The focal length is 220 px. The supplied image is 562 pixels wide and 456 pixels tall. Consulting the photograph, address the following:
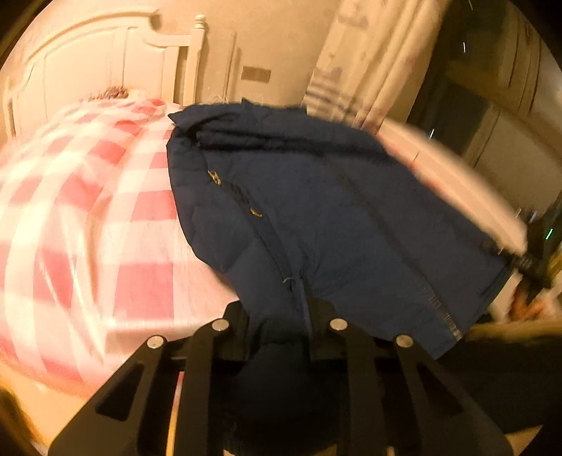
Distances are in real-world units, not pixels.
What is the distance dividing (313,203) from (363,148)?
0.249 meters

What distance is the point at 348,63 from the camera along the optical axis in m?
0.822

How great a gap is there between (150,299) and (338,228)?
0.635ft

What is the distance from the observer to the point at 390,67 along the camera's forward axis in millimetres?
557

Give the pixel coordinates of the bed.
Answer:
(87,217)

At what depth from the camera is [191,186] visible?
228 mm

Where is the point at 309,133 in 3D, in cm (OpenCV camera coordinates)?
(5.3, -17.4, 35.8)

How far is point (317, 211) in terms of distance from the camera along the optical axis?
0.242 metres

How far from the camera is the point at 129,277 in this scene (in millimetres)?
152

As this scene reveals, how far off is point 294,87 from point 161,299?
4.699 ft

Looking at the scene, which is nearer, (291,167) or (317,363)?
(317,363)

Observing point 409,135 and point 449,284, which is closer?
point 449,284

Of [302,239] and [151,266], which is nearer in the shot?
[151,266]

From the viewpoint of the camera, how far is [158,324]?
132 millimetres

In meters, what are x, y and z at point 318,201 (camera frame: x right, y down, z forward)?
(0.046, -0.035, 0.256)

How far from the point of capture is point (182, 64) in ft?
2.729

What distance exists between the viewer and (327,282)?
179mm

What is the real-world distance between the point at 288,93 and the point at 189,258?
137.4cm
